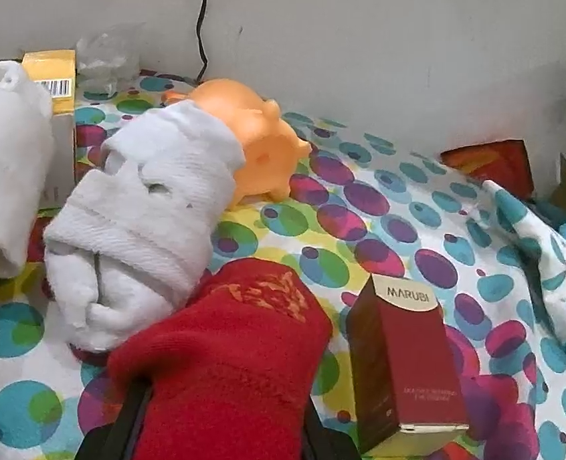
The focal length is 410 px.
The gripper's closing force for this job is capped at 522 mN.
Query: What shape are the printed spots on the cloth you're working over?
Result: Round or oval dots
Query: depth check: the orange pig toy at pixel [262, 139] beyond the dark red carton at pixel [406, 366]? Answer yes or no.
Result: Yes
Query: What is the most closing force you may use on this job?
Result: 522 mN
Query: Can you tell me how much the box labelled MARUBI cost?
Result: I can't tell its price from this photo.
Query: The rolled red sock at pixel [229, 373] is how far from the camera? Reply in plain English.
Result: Maybe 3.3 inches.
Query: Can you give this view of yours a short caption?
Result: Rolled fabric, a toy and boxes on a colourful dotted cloth
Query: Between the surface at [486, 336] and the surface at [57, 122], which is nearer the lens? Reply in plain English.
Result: The closer one is the surface at [57, 122].
